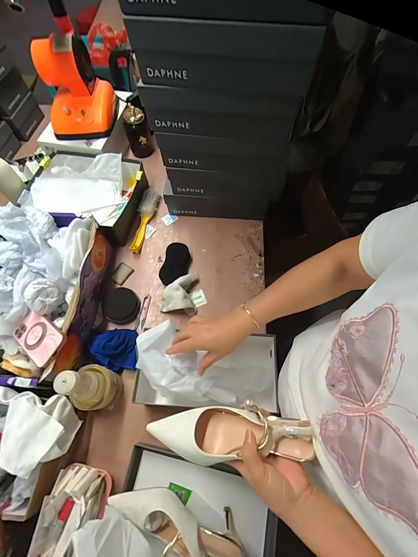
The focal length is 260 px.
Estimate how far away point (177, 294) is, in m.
0.669
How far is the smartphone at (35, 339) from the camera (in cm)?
54.8
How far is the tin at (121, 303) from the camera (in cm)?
68.6
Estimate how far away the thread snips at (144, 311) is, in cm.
69.8
